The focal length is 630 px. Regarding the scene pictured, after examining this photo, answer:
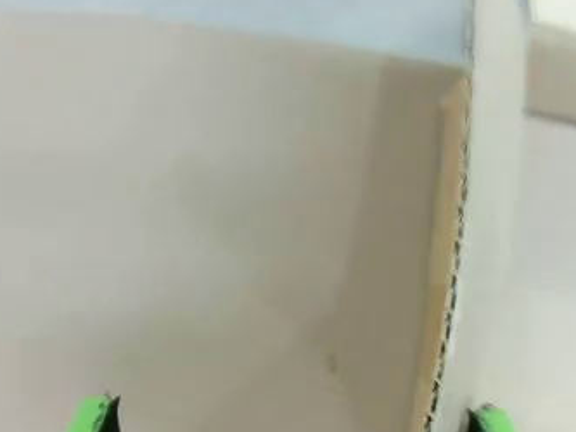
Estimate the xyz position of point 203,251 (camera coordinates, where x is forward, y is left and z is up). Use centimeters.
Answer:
(32.0, 4.3, -1.8)

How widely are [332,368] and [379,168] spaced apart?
10.8 cm

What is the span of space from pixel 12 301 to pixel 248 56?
18.3 centimetres

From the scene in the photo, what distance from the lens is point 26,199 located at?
315mm

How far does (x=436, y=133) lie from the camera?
0.337 metres

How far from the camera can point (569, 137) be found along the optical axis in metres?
0.342

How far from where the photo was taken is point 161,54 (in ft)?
1.082

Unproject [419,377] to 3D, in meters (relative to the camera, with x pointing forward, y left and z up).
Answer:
(0.322, -0.071, -0.085)

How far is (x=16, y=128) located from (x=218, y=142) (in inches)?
4.41

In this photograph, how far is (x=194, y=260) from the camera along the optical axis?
1.046ft

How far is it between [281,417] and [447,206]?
0.141 meters

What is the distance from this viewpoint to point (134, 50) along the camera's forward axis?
0.329m

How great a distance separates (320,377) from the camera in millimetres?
317

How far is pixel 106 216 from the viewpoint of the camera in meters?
0.318

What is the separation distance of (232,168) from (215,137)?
0.019 m

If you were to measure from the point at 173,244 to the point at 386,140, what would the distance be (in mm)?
125

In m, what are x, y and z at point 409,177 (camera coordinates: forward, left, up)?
(0.333, -0.065, 0.021)

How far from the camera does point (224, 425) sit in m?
0.310
